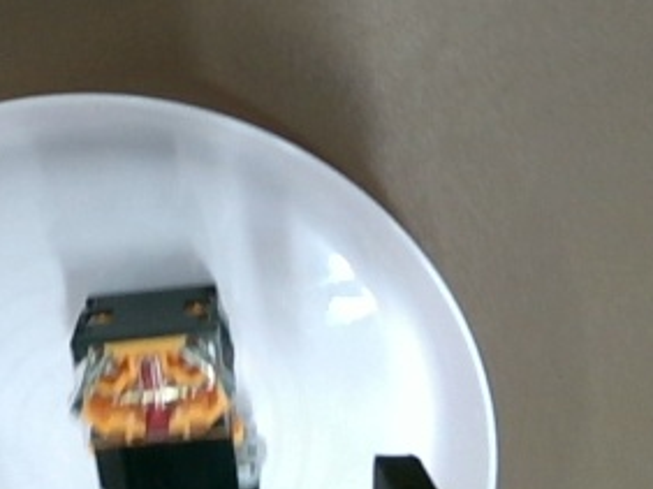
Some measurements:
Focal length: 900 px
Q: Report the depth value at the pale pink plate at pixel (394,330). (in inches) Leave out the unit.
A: 8.7
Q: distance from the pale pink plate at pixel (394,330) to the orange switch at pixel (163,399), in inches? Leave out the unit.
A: 2.3
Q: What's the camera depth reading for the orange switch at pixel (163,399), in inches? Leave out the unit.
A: 7.7
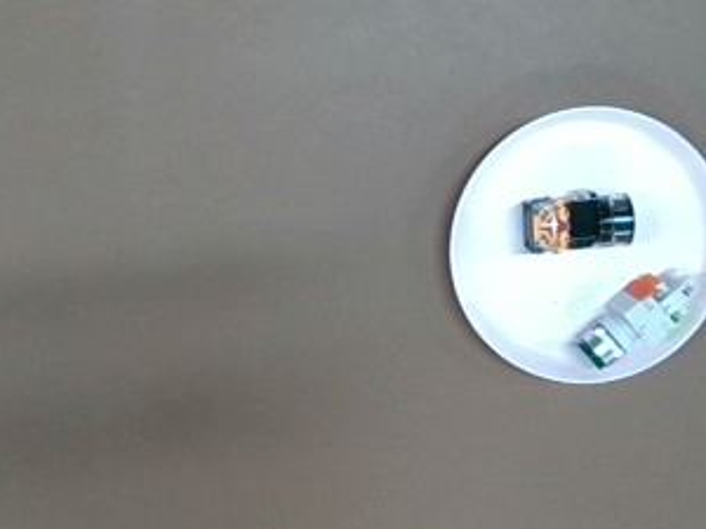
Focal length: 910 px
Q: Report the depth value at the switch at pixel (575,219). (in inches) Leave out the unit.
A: 23.3
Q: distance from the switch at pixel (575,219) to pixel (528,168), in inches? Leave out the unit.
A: 1.9
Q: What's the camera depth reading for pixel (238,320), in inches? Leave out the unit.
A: 24.6
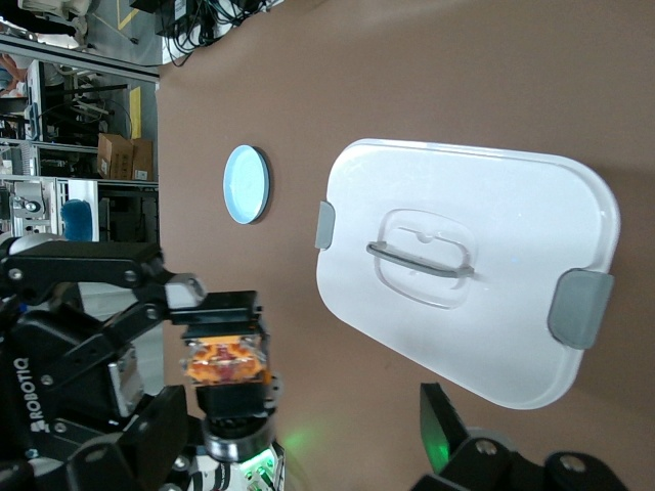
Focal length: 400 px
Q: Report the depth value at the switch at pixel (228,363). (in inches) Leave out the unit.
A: 6.4
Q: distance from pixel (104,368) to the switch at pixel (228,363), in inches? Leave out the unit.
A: 2.2
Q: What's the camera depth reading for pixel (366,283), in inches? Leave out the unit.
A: 19.3
